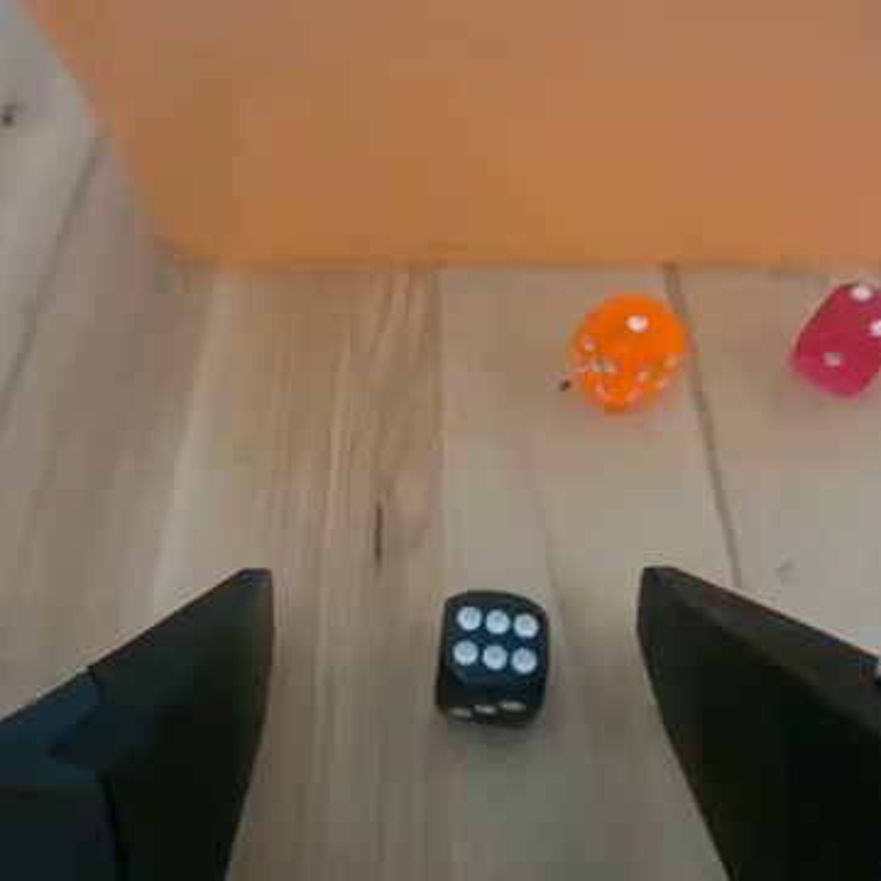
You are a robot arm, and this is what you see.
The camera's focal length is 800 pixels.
When swapping the tiny black die near [490, 657] and the tiny red die near [850, 336], which object travels toward the right of the frame: the tiny red die near [850, 336] or the tiny black die near [490, 657]?
the tiny black die
To centre the tiny red die near [850, 336] by trimming the frame, which side should I trim, right or left?
left
Which thirds line would the tiny orange die near [627, 351] have to cross the centre of the frame to reach: right or left?
left
